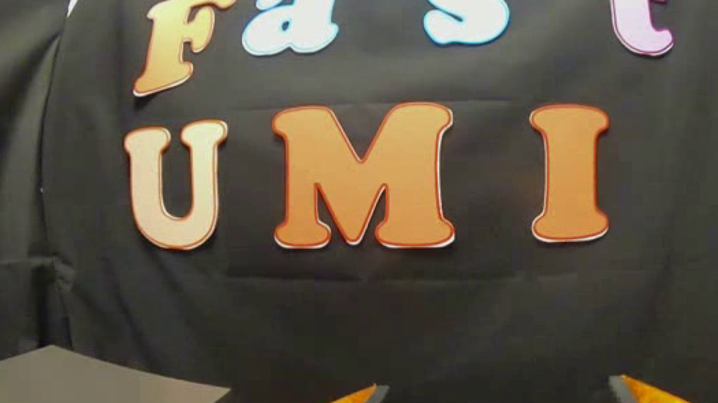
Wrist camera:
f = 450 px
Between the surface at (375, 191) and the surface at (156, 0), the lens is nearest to the surface at (375, 191).
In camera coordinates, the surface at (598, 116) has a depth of 83 cm.
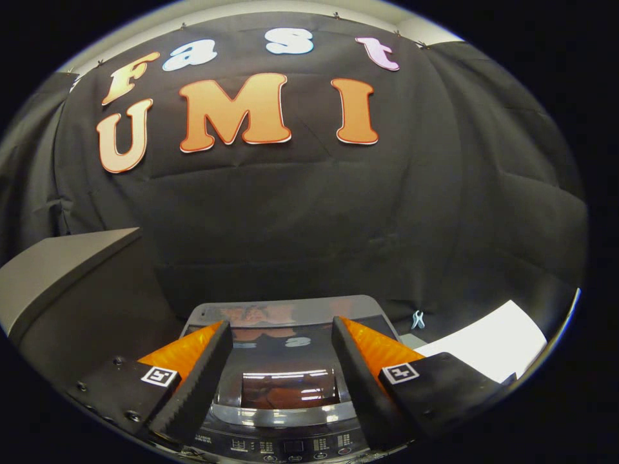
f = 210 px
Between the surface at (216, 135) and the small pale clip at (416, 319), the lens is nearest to the surface at (216, 135).
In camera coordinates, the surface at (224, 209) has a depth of 69 cm.
